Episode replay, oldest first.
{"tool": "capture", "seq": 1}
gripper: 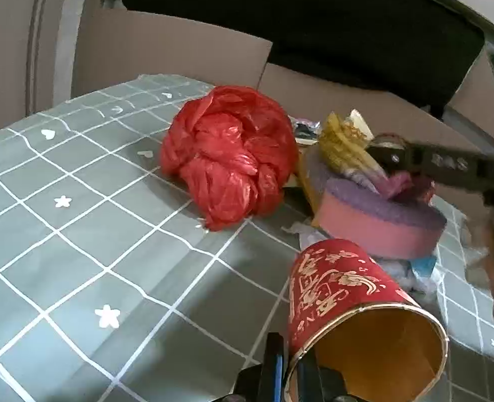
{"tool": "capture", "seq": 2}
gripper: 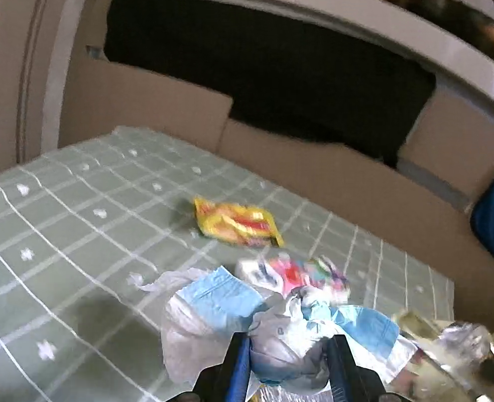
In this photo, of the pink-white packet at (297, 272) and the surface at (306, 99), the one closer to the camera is the pink-white packet at (297, 272).
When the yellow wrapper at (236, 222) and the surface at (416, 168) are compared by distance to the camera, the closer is the yellow wrapper at (236, 222).
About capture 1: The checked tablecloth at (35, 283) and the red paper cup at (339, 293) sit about 0.151 m from each other.
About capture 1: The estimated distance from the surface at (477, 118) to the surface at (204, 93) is 0.425 m.
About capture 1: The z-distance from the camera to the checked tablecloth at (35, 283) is 0.132 m.
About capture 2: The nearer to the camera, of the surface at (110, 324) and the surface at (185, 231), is the surface at (110, 324).
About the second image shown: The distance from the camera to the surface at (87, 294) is 0.210 m.
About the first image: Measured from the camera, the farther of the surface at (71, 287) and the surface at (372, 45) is the surface at (372, 45).
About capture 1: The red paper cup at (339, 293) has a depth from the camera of 0.109 m.
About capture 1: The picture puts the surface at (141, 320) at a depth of 0.139 m.
